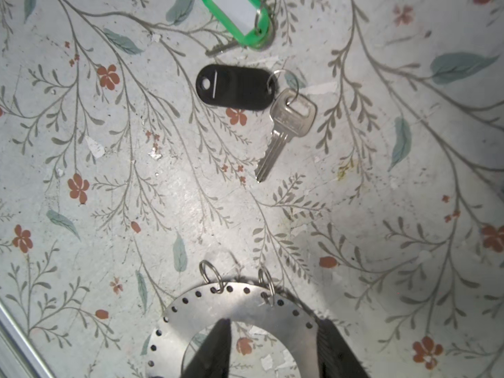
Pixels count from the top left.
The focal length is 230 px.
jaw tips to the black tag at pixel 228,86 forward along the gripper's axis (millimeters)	89
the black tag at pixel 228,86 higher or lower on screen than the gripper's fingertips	higher
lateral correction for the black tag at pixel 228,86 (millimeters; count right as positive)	-25
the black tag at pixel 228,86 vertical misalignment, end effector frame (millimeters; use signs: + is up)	82
